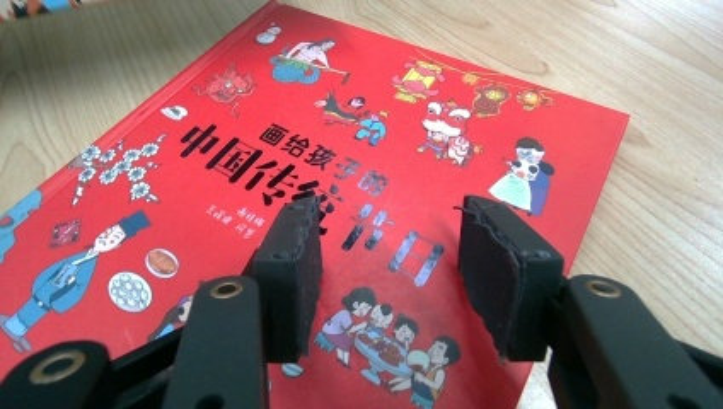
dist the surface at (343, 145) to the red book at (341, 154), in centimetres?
0.4
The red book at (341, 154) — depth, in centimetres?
13.6
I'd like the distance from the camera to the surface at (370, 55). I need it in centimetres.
16.4
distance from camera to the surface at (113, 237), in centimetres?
12.5
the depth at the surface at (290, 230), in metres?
0.079
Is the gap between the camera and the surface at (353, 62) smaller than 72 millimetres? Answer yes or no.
no
